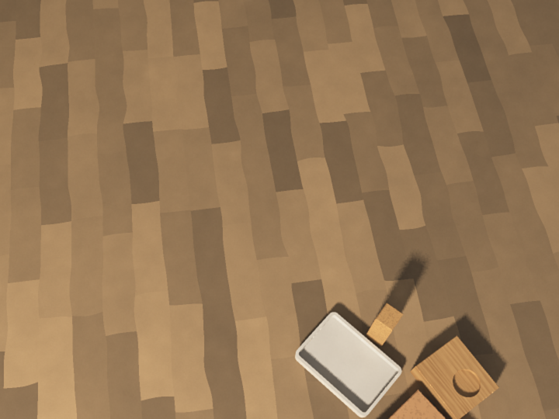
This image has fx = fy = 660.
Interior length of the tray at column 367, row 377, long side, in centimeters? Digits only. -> 8.5
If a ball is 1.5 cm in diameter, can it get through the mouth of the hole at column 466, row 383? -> Yes.
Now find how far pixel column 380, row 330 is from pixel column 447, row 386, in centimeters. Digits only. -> 8.2
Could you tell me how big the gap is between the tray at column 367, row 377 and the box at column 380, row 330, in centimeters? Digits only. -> 0.5
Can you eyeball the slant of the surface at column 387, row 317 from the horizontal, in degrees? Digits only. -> 0
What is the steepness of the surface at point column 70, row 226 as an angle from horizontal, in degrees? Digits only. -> 0
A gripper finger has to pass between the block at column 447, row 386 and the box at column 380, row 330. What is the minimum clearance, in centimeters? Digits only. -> 3.7
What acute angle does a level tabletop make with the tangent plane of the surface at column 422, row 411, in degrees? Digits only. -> 0
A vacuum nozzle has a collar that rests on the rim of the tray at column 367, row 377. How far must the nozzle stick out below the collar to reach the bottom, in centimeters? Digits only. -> 0.8
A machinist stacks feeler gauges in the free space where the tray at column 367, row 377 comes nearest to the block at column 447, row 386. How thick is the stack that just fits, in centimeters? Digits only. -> 1.1
